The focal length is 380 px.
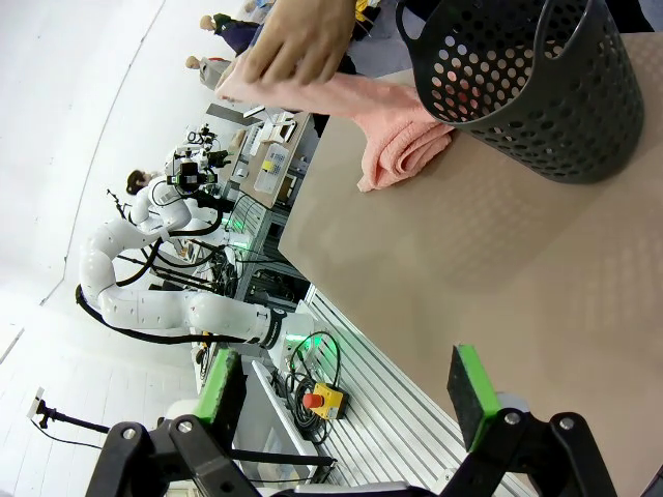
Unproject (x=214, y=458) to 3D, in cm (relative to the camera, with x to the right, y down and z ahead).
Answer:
(-3.0, 5.1, 8.2)

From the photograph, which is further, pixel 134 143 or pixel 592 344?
pixel 134 143

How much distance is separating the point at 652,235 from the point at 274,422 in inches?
43.70

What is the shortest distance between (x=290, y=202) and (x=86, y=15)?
9.574 ft

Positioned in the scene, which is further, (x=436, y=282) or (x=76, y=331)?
(x=76, y=331)

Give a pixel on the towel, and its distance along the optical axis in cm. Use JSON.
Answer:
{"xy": [399, 140], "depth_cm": 63.0}

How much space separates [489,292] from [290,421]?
2.578 ft

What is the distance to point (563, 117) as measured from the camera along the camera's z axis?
0.275m

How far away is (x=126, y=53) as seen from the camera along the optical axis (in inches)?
109.40

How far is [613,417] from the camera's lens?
0.908ft

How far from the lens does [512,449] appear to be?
0.082m

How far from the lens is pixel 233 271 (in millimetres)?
2295

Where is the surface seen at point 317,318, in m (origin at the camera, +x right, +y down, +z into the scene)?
(-0.046, 0.202, 1.177)

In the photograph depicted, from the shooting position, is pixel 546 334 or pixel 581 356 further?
pixel 546 334

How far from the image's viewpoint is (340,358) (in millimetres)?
1001

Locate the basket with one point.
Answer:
(528, 84)

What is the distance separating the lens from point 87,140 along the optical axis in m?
2.925

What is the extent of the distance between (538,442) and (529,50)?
0.509 metres

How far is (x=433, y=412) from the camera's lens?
66.3 centimetres
